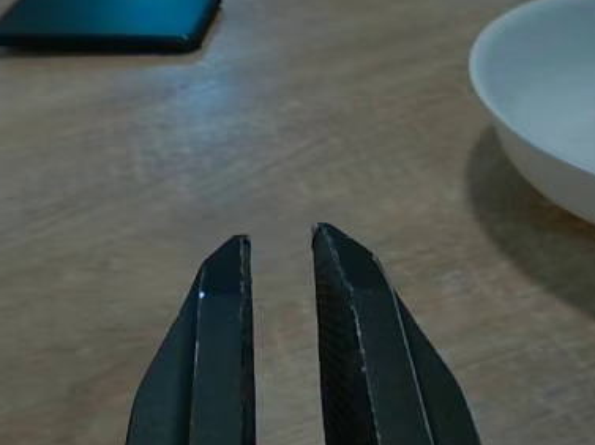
more remote of the spot at (x=37, y=60) and the spot at (x=136, y=216): the spot at (x=37, y=60)
camera-nearest of the spot at (x=430, y=130) and the spot at (x=95, y=79): the spot at (x=430, y=130)
closer: the spot at (x=209, y=152) or the spot at (x=407, y=210): the spot at (x=407, y=210)
the spot at (x=70, y=224) camera distance: 30.6 cm
line length the spot at (x=95, y=79) to the spot at (x=407, y=210): 24.0 cm
line length the spot at (x=70, y=224) to the spot at (x=430, y=130): 18.8 cm
